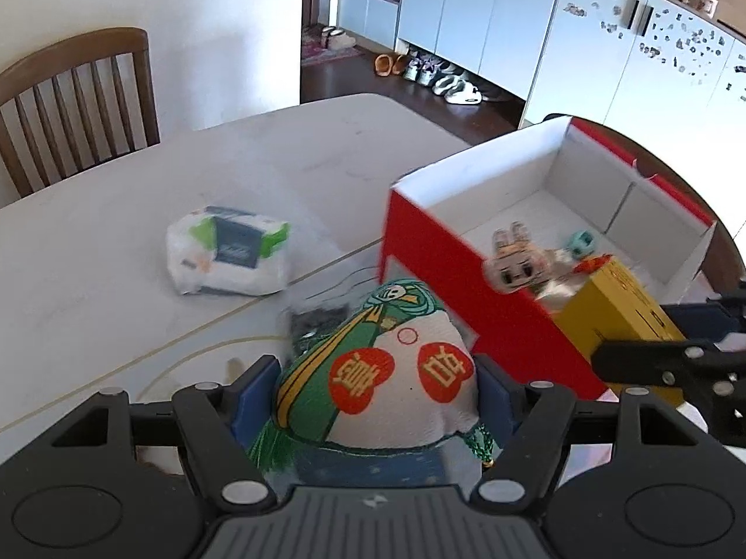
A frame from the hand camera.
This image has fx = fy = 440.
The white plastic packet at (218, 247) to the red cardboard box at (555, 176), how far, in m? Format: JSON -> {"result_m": 0.396}
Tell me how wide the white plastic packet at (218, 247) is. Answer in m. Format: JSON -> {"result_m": 0.071}
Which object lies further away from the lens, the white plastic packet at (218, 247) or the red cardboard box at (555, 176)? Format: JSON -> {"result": "red cardboard box"}
